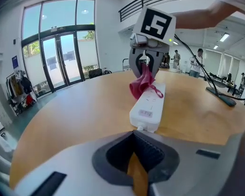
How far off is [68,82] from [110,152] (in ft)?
12.855

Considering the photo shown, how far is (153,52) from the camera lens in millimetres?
162

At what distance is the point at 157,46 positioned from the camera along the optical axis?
0.480 feet

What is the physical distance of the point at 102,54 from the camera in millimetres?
3236

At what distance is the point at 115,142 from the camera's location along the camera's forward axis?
8.3 cm

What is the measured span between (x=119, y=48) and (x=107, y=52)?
73.3 cm

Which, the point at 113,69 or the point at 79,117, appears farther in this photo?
the point at 113,69

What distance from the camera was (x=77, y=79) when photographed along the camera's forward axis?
3.214 m

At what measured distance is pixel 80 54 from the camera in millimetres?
2829

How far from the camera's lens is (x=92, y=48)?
9.787 ft

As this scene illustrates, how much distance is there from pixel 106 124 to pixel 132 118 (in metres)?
0.062

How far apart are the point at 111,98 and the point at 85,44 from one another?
3893mm

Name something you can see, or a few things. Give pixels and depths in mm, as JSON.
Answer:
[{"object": "cloth", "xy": [142, 83], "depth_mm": 174}]

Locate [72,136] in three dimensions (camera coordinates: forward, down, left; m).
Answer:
(0.137, 0.084, 0.113)

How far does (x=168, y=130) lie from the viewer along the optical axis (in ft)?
0.386

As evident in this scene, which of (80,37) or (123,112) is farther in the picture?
(80,37)

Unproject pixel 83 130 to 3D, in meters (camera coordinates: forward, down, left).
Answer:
(0.150, 0.072, 0.089)
